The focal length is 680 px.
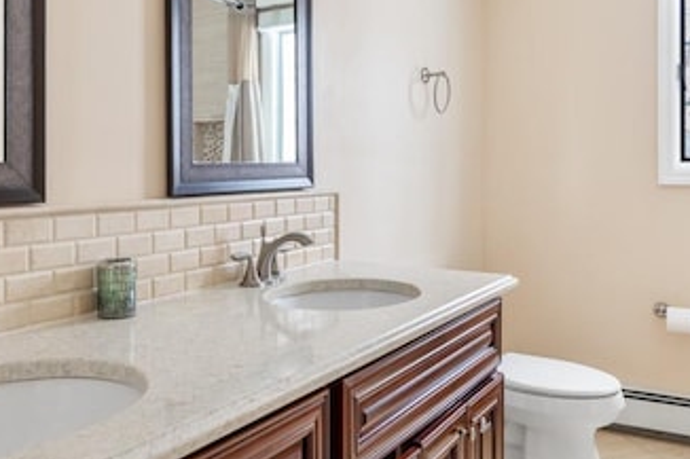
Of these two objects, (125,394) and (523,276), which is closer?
(125,394)

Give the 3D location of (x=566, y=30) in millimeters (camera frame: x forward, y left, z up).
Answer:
(3125, -1012, 920)

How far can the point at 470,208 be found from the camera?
325 centimetres

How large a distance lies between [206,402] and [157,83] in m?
0.89

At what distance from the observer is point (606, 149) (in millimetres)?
3102

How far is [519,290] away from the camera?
335 centimetres

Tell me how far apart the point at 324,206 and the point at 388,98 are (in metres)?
0.58

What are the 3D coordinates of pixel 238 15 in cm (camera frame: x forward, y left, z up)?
(175, 29, 57)

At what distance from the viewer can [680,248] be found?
9.83ft

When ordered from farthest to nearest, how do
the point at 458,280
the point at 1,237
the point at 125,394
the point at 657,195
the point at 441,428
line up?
1. the point at 657,195
2. the point at 458,280
3. the point at 441,428
4. the point at 1,237
5. the point at 125,394

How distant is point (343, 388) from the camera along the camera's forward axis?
3.81 ft

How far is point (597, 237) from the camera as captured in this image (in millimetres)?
3158

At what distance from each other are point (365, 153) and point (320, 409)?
1381 mm

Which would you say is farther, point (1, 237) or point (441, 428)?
point (441, 428)

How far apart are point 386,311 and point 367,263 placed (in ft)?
2.61

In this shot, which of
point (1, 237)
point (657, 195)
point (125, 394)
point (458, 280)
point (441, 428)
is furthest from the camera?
point (657, 195)

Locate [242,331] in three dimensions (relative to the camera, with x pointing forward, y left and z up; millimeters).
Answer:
(1267, 193, -186)

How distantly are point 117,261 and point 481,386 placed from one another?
96 centimetres

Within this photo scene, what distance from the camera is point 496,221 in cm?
337

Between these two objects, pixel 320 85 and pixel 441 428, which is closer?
pixel 441 428

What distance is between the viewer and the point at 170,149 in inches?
61.4

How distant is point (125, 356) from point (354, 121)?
4.57 ft

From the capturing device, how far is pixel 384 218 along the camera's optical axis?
2504mm
